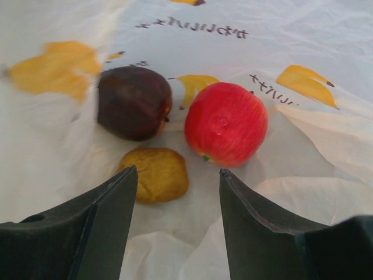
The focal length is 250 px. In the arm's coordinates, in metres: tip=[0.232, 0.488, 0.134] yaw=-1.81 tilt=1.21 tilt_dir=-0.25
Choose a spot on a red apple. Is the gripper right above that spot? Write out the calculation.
Red apple: pixel (226, 124)
Spot straight below the gripper: (176, 192)
Gap right in the picture: about 0.042 m
Gap up in the picture: about 0.052 m
Picture right, in the arm's axes = (cos(yaw), sin(yaw)) = (cos(-1.81), sin(-1.81)) = (-0.237, -0.972)
Picture up, in the arm's axes = (-sin(yaw), cos(yaw)) = (0.972, -0.237)
Move = gap right * picture right + gap up * picture up = 0.042 * (-0.237, -0.972) + 0.052 * (0.972, -0.237) = (0.041, -0.053) m
Target = tip + move = (0.232, 0.488) + (0.041, -0.053) = (0.273, 0.435) m
Length of the move = sqrt(0.041^2 + (-0.053)^2) = 0.067 m
Lined up (within 0.02 m)? 0.067 >= 0.02, so no
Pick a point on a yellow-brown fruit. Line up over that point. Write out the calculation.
Yellow-brown fruit: pixel (159, 173)
Spot straight below the gripper: (176, 192)
Gap right in the picture: about -0.016 m
Gap up in the picture: about 0.015 m
Picture right, in the arm's axes = (cos(yaw), sin(yaw)) = (cos(-1.81), sin(-1.81)) = (-0.237, -0.972)
Picture up, in the arm's axes = (-sin(yaw), cos(yaw)) = (0.972, -0.237)
Move = gap right * picture right + gap up * picture up = -0.016 * (-0.237, -0.972) + 0.015 * (0.972, -0.237) = (0.018, 0.012) m
Target = tip + move = (0.232, 0.488) + (0.018, 0.012) = (0.250, 0.500) m
Length of the move = sqrt(0.018^2 + 0.012^2) = 0.022 m
Lined up before the move (within 0.02 m)? 0.022 >= 0.02, so no
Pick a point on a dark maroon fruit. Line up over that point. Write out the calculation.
Dark maroon fruit: pixel (133, 111)
Spot straight below the gripper: (176, 192)
Gap right in the picture: about -0.039 m
Gap up in the picture: about 0.064 m
Picture right, in the arm's axes = (cos(yaw), sin(yaw)) = (cos(-1.81), sin(-1.81)) = (-0.237, -0.972)
Picture up, in the arm's axes = (-sin(yaw), cos(yaw)) = (0.972, -0.237)
Move = gap right * picture right + gap up * picture up = -0.039 * (-0.237, -0.972) + 0.064 * (0.972, -0.237) = (0.071, 0.023) m
Target = tip + move = (0.232, 0.488) + (0.071, 0.023) = (0.303, 0.511) m
Length of the move = sqrt(0.071^2 + 0.023^2) = 0.075 m
Lined up before the move (within 0.02 m)? 0.075 >= 0.02, so no
